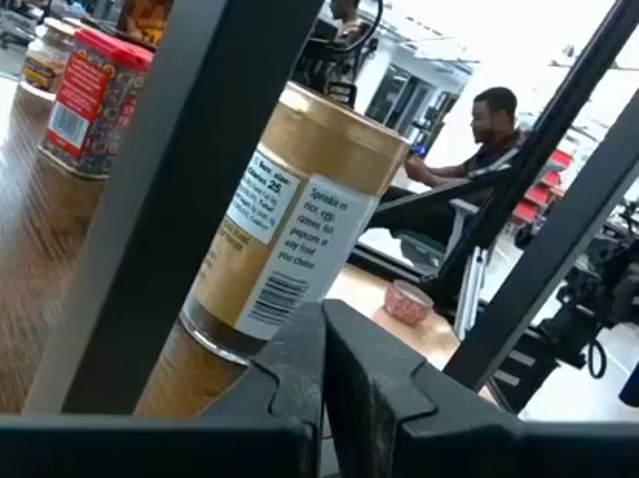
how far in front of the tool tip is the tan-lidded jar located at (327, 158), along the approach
8.8 centimeters

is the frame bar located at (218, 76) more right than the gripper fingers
no

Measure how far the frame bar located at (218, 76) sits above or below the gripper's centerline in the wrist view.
up 5.2 centimeters

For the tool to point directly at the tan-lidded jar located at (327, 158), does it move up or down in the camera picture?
up

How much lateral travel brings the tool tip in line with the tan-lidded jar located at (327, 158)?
right 0.9 centimeters

